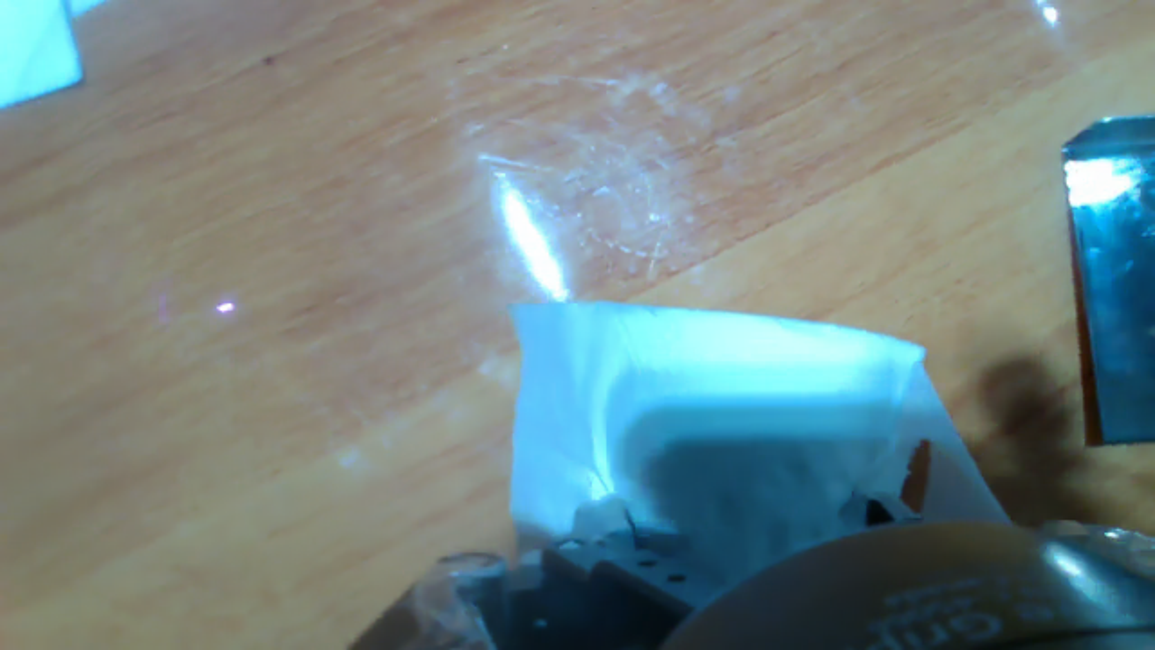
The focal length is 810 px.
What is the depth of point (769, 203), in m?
0.27
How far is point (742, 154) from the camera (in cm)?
26.5
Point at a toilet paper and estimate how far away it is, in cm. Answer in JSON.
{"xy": [724, 425], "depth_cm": 25.2}
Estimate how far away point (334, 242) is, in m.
0.27
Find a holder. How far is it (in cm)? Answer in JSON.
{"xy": [1110, 271], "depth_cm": 26.0}
